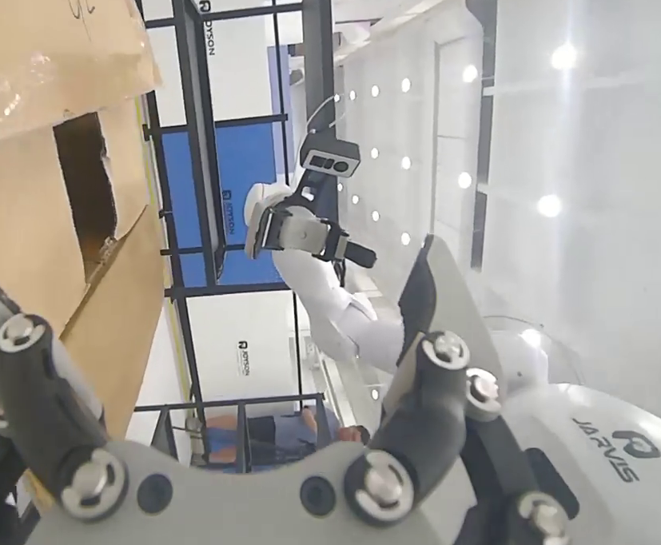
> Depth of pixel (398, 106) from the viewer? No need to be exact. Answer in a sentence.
That's 617 centimeters.
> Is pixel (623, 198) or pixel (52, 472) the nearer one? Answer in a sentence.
The closer one is pixel (52, 472).
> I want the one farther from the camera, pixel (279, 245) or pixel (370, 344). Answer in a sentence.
Pixel (370, 344) is deeper.
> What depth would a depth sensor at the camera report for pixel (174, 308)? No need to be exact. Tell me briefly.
Somewhere near 340 centimeters.
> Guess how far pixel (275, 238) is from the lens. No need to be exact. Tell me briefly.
44 centimeters, roughly.
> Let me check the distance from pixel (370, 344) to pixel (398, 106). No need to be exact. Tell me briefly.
approx 618 centimeters
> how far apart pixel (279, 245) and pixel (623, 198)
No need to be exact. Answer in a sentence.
They're about 492 centimeters apart.
